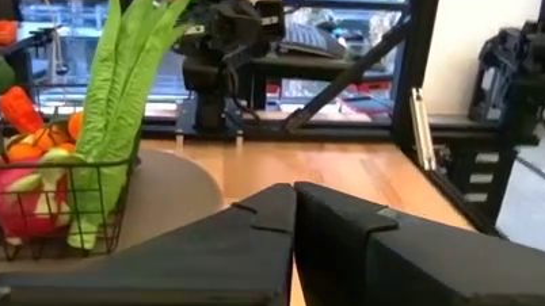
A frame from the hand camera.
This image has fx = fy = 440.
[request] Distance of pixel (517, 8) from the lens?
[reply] ~2.529 m
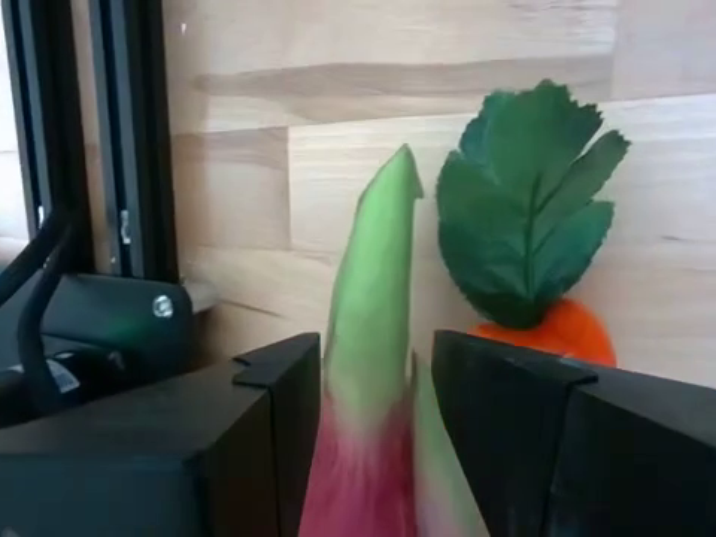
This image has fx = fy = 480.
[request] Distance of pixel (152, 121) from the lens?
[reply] ~0.220 m
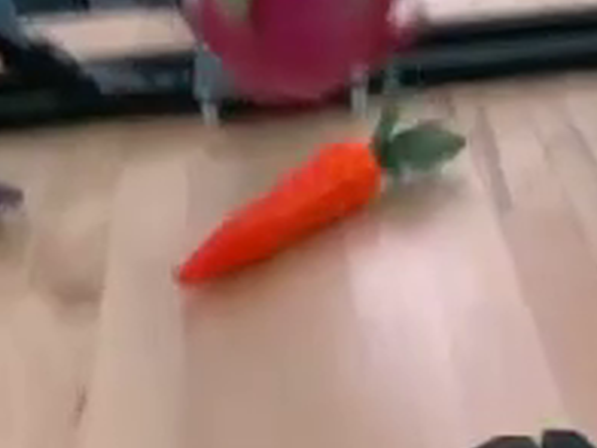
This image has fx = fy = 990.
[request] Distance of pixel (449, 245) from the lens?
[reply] ~0.592 m
